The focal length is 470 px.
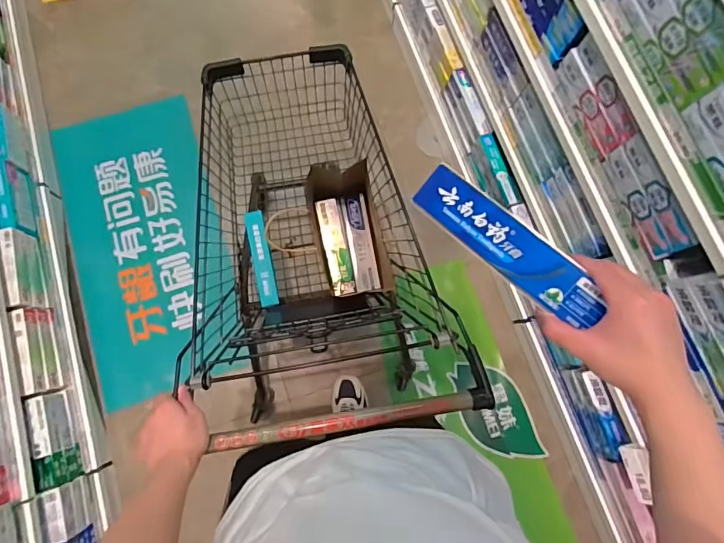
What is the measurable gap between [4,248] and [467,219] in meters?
1.294

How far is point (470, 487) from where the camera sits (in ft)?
1.798

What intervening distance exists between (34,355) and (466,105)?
142.9 centimetres

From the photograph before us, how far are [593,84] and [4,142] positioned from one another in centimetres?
159.1

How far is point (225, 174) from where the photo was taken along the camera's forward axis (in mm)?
1070

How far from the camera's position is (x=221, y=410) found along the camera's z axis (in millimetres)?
1438

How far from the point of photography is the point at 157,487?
513mm

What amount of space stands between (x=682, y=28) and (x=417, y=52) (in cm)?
99.3

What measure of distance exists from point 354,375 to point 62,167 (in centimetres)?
123.3

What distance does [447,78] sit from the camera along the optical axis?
4.894 ft

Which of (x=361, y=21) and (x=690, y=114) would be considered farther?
(x=361, y=21)

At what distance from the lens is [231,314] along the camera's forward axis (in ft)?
3.333

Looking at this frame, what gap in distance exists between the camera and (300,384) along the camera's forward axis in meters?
1.538

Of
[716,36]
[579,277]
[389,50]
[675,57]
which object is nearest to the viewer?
[579,277]

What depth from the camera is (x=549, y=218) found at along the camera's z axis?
1.266 metres

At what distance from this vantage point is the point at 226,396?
4.754 feet

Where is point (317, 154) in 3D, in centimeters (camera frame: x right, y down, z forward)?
(-12.0, -31.0, 120.7)

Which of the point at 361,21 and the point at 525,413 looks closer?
the point at 525,413

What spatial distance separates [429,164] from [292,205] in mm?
740

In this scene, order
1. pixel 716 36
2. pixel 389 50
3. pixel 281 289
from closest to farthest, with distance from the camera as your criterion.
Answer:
pixel 716 36 → pixel 281 289 → pixel 389 50

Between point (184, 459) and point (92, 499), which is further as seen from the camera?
point (92, 499)

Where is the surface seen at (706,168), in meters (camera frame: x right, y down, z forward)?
(0.560, -0.169, 0.785)

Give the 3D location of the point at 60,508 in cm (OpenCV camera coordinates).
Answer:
(-74.8, 58.4, 114.4)
